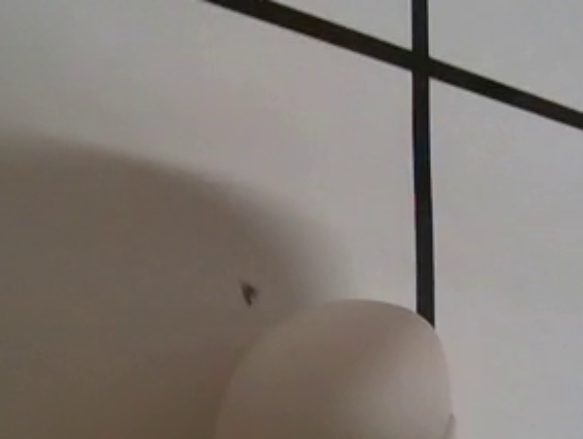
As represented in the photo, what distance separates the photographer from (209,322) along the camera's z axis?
10.9cm

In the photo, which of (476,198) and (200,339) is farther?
(476,198)

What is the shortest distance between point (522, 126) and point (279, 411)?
10.0cm

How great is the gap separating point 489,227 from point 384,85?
3.1 centimetres

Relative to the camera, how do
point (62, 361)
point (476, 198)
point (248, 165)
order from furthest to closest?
point (476, 198) → point (248, 165) → point (62, 361)

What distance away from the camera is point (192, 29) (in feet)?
0.390

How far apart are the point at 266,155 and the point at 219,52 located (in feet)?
0.054

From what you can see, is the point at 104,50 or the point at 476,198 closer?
the point at 104,50

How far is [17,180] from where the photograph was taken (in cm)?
10.0

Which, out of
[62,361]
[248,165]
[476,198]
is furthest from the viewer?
[476,198]

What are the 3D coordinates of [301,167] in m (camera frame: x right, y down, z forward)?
(0.002, -0.008, 0.124)

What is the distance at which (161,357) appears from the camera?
105 millimetres

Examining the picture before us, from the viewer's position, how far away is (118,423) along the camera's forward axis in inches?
3.91

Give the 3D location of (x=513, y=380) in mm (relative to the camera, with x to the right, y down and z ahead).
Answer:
(38, 28, 139)

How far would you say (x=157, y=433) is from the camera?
102 millimetres

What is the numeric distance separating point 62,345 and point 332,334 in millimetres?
38

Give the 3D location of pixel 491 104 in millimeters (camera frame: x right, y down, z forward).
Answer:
(37, -21, 151)

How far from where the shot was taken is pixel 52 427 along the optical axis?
9.5 cm

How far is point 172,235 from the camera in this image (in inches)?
4.30

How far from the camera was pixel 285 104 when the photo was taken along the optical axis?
0.125 meters

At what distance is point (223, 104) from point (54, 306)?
0.039 meters
